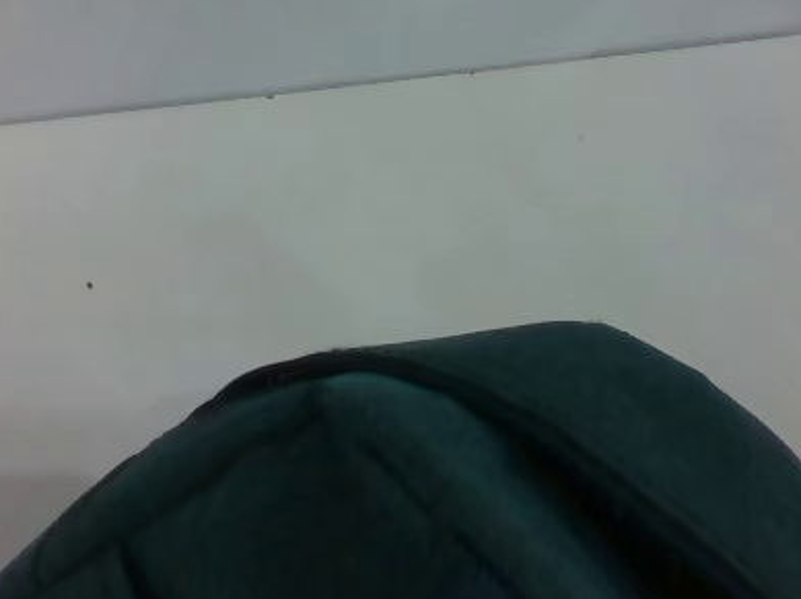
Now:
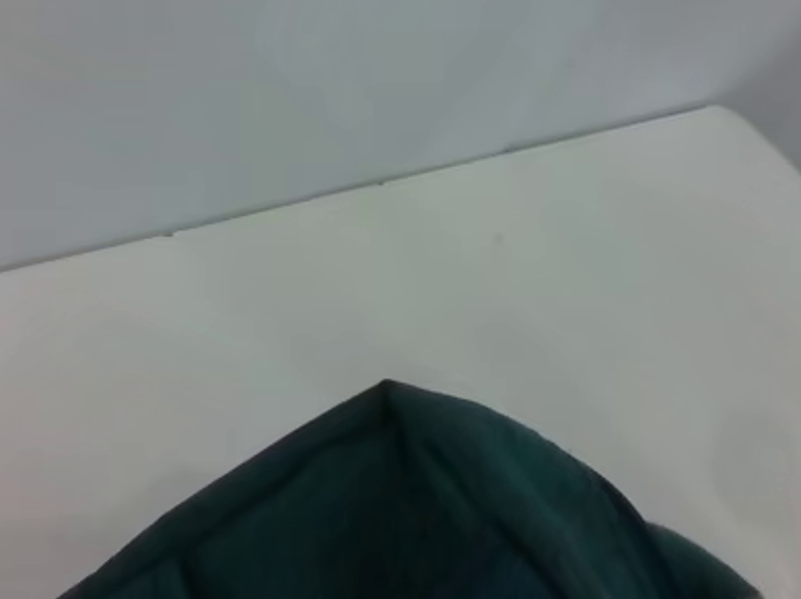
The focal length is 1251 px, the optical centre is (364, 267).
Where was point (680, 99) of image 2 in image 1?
[770, 25]
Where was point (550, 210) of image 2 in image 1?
[631, 118]
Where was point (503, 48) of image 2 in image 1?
out of view
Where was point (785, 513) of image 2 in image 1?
out of view
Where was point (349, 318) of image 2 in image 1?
[430, 195]
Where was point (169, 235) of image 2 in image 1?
[269, 98]
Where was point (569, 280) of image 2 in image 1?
[643, 186]
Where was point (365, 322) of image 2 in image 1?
[446, 200]
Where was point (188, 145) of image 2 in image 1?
[298, 8]
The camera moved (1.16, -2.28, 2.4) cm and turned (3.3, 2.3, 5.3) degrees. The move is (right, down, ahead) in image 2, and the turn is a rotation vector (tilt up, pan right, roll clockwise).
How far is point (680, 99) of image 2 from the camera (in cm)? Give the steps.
In image 1: (770, 25)
Lens distortion: small
Corrected for the turn = (770, 25) rotated by (-3.3, -2.3, -5.3) degrees = (691, 68)
Disparity in y = 68 − 99 = -31 px
Pixels from centre = 68 − 267 = -199 px
Depth = (focal length × move down − pixels from centre × move ahead) / disparity = (1251 × (-2.28) − (-199) × 2.4) / (-31) = (-2852.28 − (-477.6)) / (-31) = -2374.68 / (-31) = 76.6 cm
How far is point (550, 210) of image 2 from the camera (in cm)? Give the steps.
In image 1: (631, 118)
Lens distortion: small
Corrected for the turn = (631, 118) rotated by (-3.3, -2.3, -5.3) degrees = (566, 170)
Disparity in y = 170 − 210 = -40 px
Pixels from centre = 170 − 267 = -97 px
Depth = (focal length × move down − pixels from centre × move ahead) / disparity = (1251 × (-2.28) − (-97) × 2.4) / (-40) = (-2852.28 − (-232.8)) / (-40) = -2619.48 / (-40) = 65.5 cm
